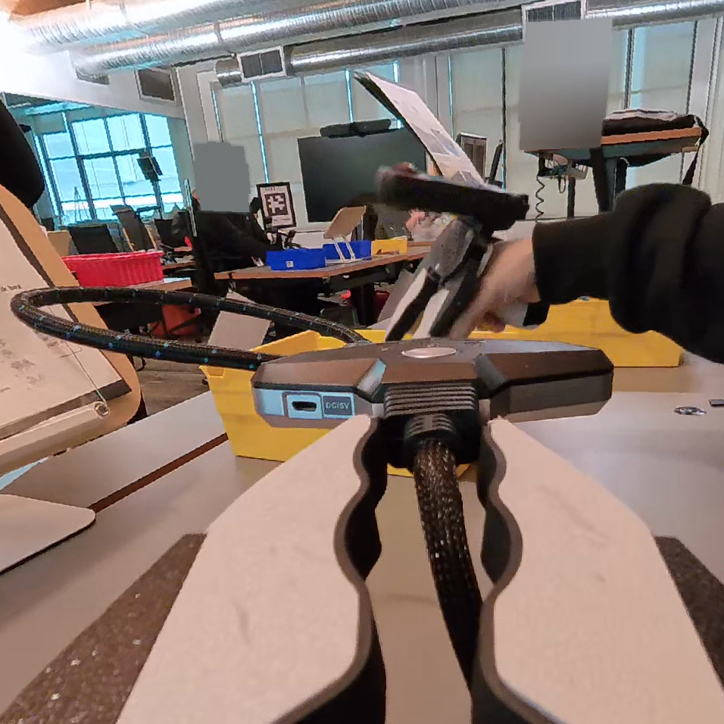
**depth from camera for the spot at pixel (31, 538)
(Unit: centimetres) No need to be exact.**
53

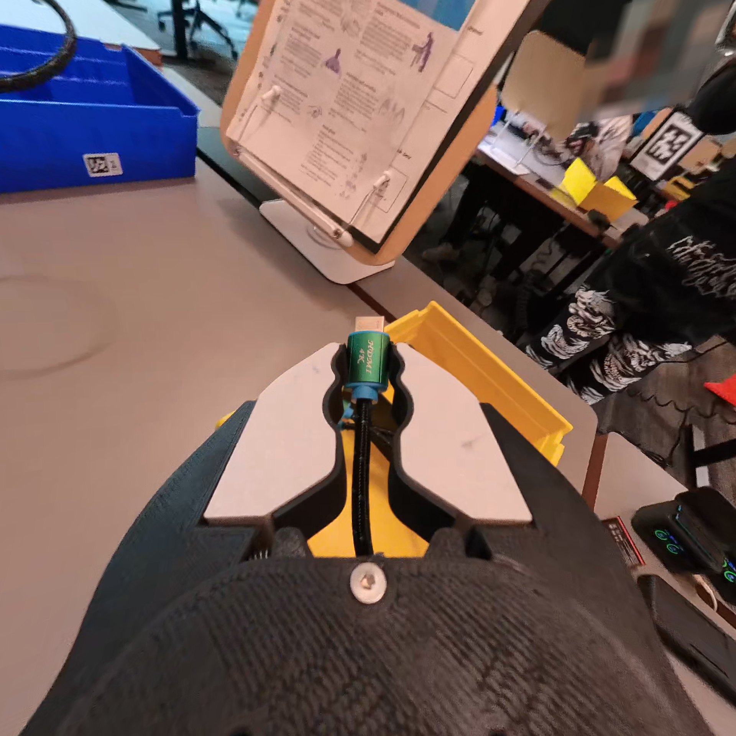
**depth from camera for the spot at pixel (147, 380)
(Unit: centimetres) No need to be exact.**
32

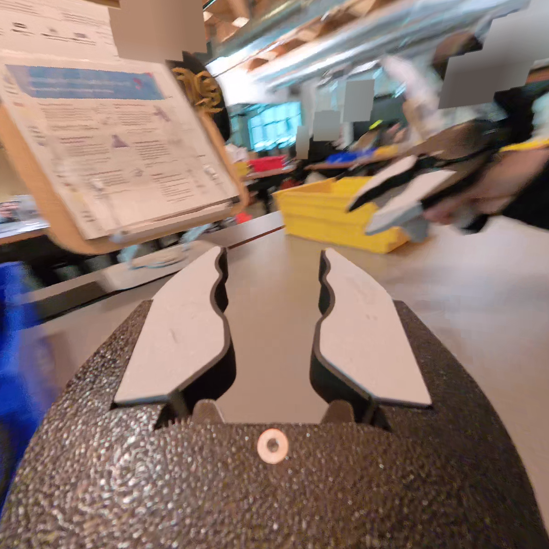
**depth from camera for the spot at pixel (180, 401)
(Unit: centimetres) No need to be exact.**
6

